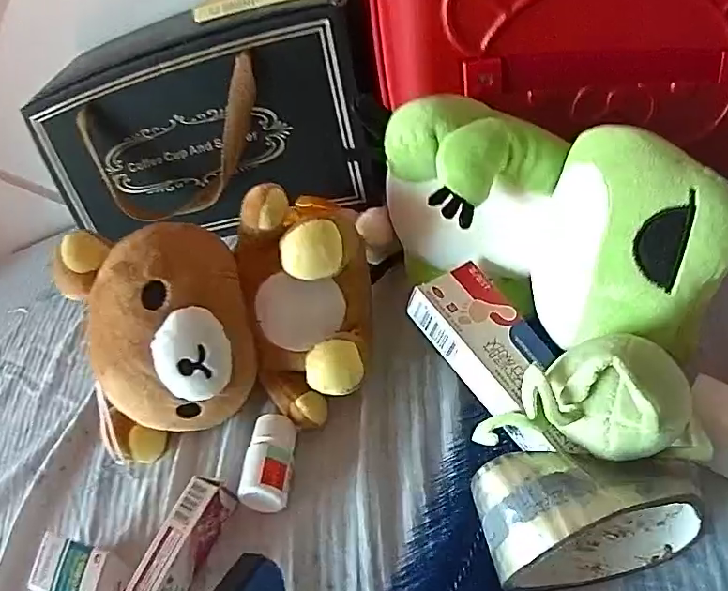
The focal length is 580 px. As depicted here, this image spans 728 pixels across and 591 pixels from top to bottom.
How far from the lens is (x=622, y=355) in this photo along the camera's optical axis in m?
0.214

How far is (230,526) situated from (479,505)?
5.96 inches

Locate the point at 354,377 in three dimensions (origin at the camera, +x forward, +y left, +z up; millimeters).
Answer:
(297, 5, -42)

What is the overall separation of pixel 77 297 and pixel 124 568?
0.501 feet

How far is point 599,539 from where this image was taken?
0.245 metres

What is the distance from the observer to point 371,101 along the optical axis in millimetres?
411

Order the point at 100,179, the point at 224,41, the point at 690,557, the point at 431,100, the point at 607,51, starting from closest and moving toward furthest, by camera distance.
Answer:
the point at 690,557 → the point at 431,100 → the point at 607,51 → the point at 224,41 → the point at 100,179

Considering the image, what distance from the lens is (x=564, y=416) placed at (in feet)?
0.717

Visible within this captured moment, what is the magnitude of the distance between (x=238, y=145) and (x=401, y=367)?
0.210 m

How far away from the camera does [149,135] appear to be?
426 millimetres

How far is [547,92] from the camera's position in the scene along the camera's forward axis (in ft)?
1.156

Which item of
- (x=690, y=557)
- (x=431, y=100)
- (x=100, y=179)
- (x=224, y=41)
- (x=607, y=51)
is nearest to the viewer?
(x=690, y=557)

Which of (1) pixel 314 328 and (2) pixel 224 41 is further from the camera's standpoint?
(2) pixel 224 41

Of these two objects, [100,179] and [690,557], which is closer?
[690,557]

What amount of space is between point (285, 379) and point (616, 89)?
0.937ft

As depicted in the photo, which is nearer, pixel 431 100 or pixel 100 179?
pixel 431 100

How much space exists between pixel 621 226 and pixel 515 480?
0.390ft

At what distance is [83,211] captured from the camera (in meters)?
0.477

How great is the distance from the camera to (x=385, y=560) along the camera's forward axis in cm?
26.8

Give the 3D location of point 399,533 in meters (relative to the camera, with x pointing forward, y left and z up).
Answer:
(0.277, -0.015, -0.120)

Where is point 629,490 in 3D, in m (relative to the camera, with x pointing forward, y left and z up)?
(0.199, -0.103, -0.075)

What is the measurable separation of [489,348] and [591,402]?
7.3 cm

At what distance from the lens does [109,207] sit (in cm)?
47.3
